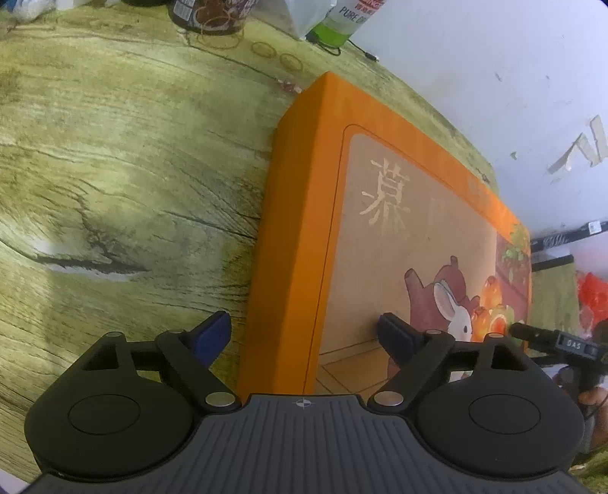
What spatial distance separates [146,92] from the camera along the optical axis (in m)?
0.18

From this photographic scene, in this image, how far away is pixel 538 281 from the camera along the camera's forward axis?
0.71 m

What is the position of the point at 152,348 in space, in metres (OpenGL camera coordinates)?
(-0.052, -0.034, -0.083)

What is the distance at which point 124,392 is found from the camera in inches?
2.18

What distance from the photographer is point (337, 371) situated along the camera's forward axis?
0.14m

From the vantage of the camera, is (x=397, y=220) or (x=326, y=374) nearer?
(x=326, y=374)

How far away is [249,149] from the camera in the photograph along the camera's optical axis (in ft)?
0.72

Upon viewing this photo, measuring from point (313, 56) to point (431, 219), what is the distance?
10.30 inches

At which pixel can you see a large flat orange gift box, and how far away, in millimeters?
(300,212), 142 millimeters

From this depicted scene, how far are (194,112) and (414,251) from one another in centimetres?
20.0

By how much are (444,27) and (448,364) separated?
455 mm

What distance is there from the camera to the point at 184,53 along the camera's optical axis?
20.8cm

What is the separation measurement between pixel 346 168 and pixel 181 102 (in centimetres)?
15.3

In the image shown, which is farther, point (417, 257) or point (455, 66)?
point (455, 66)

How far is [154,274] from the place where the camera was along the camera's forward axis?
0.531 ft

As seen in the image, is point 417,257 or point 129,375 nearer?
point 129,375

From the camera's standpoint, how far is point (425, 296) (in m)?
0.18

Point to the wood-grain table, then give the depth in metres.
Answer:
(125, 171), 0.164 metres

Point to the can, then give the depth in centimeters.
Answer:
(342, 22), 27.8 centimeters

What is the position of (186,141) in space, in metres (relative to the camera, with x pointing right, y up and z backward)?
(-0.091, 0.083, -0.193)
